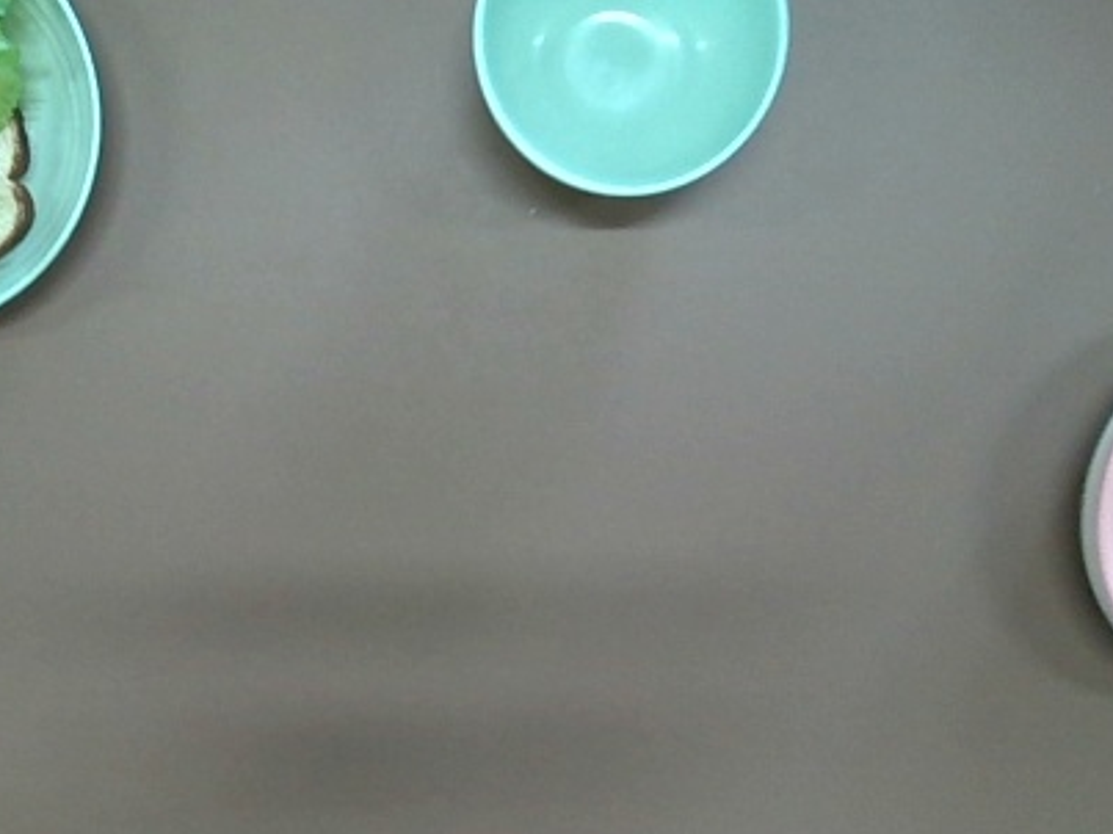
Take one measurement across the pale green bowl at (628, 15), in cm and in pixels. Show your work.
Physical size ~ 13.6 cm
Edges: (473, 31), (788, 31)
Apparent size = 788 - 473 = 315 px
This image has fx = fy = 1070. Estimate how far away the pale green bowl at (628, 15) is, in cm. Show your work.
Depth = focal length * physical size / apparent size = 1070 * 13.6 / 315 = 46.2 cm
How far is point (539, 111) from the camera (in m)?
0.498
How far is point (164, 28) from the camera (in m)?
0.512
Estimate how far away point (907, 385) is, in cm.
52.7
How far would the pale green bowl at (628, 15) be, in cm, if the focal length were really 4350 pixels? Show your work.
Depth = focal length * physical size / apparent size = 4350 * 13.6 / 315 = 187.8 cm
